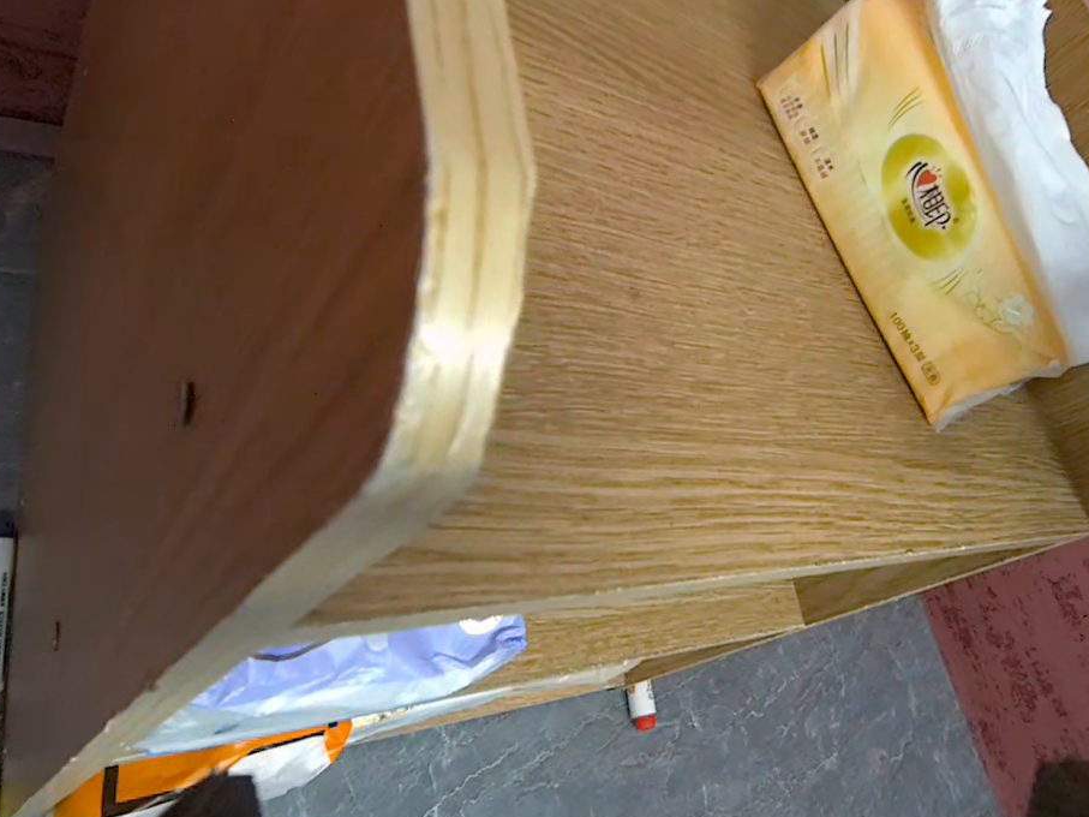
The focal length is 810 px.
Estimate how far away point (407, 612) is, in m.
0.130
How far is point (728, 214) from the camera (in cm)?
24.1
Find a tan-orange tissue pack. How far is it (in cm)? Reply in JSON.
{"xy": [861, 91], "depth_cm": 26.0}
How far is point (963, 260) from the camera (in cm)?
24.4
